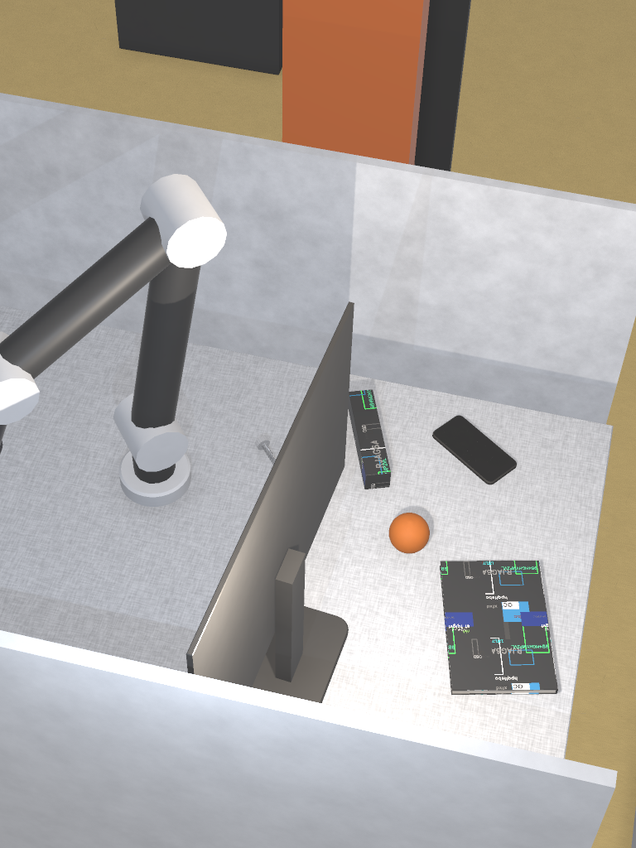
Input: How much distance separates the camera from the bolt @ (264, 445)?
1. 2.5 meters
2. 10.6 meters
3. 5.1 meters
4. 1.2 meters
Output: 1.
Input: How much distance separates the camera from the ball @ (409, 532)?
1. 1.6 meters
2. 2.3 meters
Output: 2.
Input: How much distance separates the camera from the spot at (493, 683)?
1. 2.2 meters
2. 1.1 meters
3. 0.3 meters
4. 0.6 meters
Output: 1.
